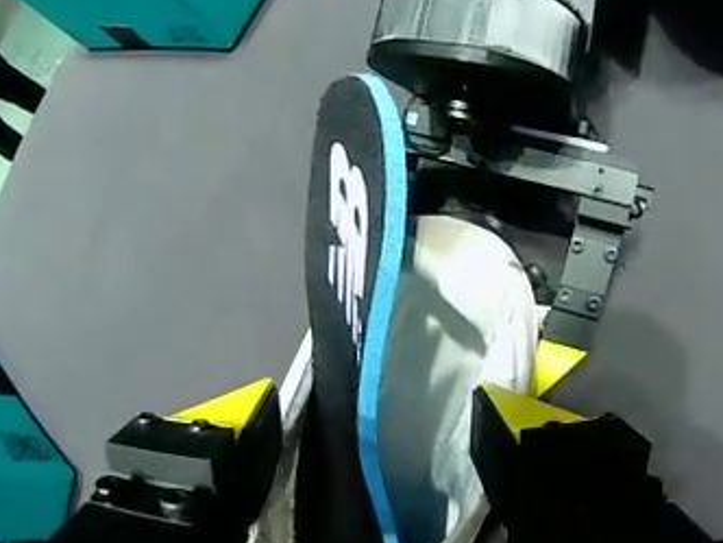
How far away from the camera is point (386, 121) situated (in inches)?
4.05

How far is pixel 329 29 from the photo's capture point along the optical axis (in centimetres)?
31.8

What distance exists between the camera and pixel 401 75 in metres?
0.137

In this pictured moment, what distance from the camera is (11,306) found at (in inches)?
16.26

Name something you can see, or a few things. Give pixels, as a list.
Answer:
- dark insole (347,288)

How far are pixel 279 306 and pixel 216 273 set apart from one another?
57 mm

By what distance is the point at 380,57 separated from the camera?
127 millimetres

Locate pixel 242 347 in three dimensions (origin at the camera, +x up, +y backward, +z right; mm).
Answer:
(-49, -283, -75)

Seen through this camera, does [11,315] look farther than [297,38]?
Yes

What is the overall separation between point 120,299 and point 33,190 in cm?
25.1

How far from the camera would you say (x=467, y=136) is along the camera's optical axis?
171mm

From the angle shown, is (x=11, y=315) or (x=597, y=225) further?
(x=11, y=315)

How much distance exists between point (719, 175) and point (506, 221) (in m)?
0.129

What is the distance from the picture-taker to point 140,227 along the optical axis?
1.134 feet

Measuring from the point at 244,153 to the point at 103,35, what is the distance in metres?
0.284

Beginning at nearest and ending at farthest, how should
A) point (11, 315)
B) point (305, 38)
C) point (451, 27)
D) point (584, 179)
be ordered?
point (451, 27) < point (584, 179) < point (305, 38) < point (11, 315)

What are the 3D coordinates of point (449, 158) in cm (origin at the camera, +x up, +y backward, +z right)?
(4.5, -17.7, 3.5)

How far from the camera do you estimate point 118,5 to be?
32.9 centimetres
